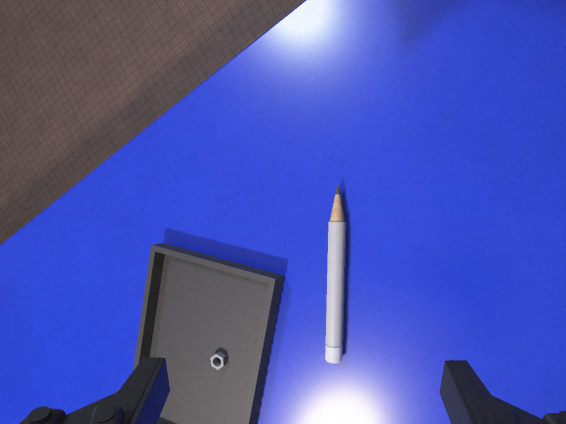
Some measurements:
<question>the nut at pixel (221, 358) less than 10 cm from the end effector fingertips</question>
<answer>No</answer>
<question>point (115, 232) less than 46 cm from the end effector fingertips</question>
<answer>Yes</answer>
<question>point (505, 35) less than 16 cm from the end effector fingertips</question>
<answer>No</answer>
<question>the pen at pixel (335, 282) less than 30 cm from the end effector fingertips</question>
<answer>Yes</answer>
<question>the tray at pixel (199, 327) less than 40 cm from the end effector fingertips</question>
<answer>Yes</answer>
